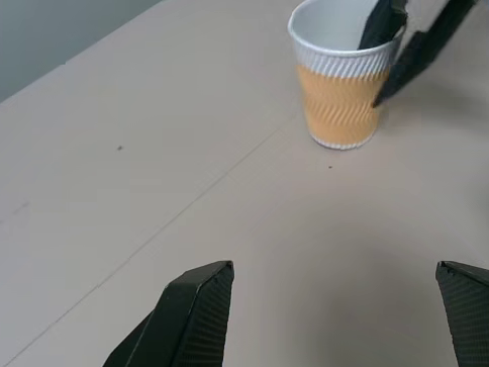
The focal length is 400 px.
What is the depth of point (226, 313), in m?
0.096
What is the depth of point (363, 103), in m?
0.279
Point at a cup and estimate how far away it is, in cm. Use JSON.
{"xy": [343, 78], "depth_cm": 25.7}
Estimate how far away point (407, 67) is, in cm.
24.2
